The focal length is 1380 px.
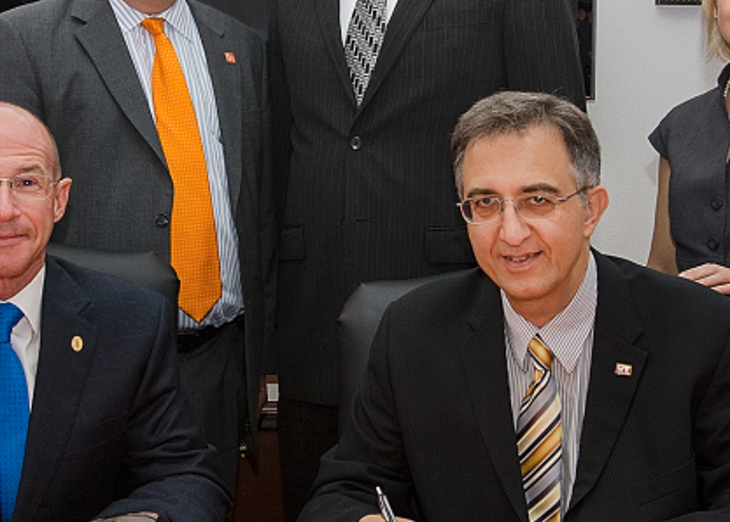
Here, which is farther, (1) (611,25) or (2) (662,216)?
(1) (611,25)

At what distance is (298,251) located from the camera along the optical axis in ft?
9.00

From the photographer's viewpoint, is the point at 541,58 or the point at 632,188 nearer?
the point at 541,58

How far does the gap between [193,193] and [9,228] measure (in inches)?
28.2

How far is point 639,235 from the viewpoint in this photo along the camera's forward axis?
12.6ft

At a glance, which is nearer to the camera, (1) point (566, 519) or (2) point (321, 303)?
(1) point (566, 519)

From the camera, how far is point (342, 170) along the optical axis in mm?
2669

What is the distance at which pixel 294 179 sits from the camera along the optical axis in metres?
2.75

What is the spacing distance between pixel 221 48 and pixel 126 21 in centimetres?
21

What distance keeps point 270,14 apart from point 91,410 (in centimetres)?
115

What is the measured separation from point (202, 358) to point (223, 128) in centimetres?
47

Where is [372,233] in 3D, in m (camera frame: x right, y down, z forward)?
(0.01, -0.05, 2.65)

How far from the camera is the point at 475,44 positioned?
8.71 ft

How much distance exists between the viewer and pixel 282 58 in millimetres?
2805

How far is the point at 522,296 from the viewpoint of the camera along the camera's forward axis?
1.97 meters

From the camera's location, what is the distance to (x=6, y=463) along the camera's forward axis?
1971mm

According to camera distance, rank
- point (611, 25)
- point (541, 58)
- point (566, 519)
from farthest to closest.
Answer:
point (611, 25), point (541, 58), point (566, 519)

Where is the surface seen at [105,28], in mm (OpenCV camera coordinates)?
(-511, -458, 2692)

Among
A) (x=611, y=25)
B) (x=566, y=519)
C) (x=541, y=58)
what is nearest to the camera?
(x=566, y=519)

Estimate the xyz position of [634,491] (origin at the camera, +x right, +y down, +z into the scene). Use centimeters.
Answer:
(36, 31, 188)

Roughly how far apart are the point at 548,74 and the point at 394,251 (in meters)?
0.45

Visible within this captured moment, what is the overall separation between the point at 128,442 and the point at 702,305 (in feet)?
2.81

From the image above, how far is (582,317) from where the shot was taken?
200cm
